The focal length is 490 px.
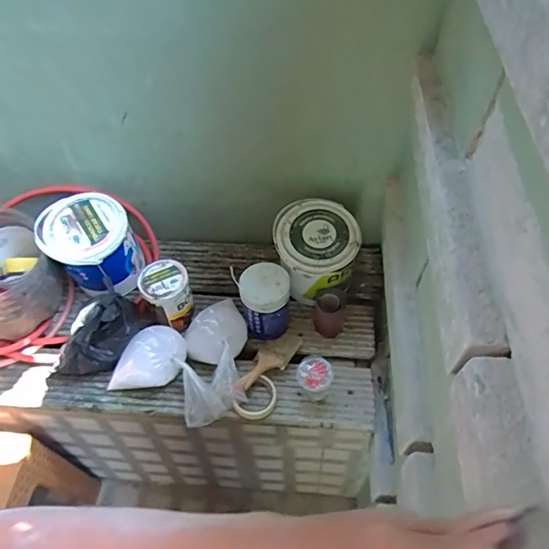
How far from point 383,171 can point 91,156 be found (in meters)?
0.71

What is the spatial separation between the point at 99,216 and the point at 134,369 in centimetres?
35.8

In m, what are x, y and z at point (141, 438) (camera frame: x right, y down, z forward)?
(-0.321, 0.397, 1.187)

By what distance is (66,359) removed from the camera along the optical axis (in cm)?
104.5

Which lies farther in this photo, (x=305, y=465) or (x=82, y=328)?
(x=305, y=465)

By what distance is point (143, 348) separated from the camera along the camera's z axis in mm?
1024

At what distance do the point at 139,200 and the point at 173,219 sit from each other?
9.9 centimetres

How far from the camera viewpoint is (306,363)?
102.8cm

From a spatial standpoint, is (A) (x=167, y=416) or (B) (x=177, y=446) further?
(B) (x=177, y=446)

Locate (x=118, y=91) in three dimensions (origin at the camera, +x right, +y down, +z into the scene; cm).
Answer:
(-35.8, -42.2, 113.1)

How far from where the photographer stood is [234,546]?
14.87 inches

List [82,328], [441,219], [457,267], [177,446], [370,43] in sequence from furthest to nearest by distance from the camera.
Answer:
[177,446] > [82,328] > [370,43] > [441,219] > [457,267]

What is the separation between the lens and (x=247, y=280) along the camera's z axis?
107.6 centimetres

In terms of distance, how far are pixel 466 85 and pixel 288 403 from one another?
27.96 inches

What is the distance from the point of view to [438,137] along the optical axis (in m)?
0.72

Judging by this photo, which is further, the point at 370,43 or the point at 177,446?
the point at 177,446

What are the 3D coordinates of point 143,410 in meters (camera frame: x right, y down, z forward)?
(-0.283, 0.294, 1.064)

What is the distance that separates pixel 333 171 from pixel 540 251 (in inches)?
28.12

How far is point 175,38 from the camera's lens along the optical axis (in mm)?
1037

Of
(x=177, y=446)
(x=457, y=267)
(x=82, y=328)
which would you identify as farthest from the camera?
(x=177, y=446)

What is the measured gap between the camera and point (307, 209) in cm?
111.2

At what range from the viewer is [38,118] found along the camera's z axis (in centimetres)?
113.8

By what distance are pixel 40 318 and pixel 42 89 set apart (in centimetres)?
51.4
